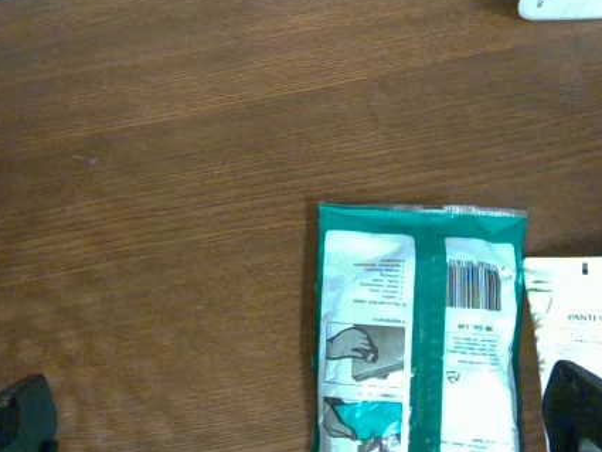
**Question:** Would you say the point at (92, 126) or the point at (394, 366) is farther from the camera?
**Answer:** the point at (92, 126)

**Question:** Which is the more distant of the point at (402, 316) and the point at (486, 4)?
**Answer:** the point at (486, 4)

**Question:** Are the camera and the point at (160, 189) separated by more than 77 cm?
**Answer:** nope

**Question:** Could you check if the point at (34, 264) is closer to the camera than 80 cm?
**Answer:** yep

**Question:** Please report the distance between the lens and the point at (6, 210). A rough figure will do.
**Answer:** 36 cm

**Question:** how far between the point at (402, 316) and the point at (394, 366)
A rough figure will do.
**Answer:** 3 cm

